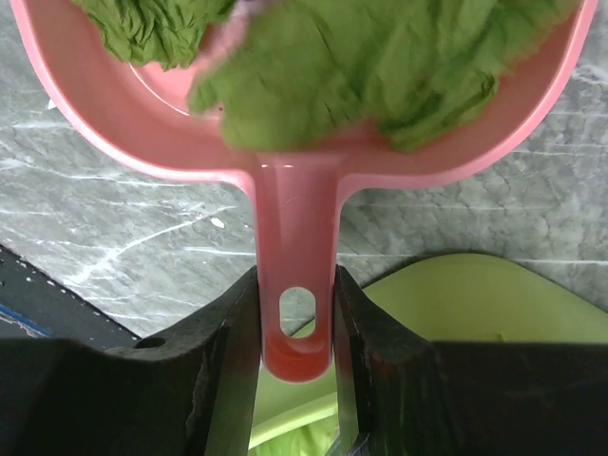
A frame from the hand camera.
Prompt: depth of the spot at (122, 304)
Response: Approx. 26.6 cm

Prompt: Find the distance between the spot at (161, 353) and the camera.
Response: Approx. 6.2 cm

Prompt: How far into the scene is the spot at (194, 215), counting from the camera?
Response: Approx. 19.8 cm

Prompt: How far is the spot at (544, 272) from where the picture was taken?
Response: Approx. 22.5 cm

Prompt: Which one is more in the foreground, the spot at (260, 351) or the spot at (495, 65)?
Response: The spot at (495, 65)

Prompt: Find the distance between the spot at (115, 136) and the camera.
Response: Approx. 10.2 cm

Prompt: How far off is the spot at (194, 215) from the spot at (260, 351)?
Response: Approx. 9.5 cm

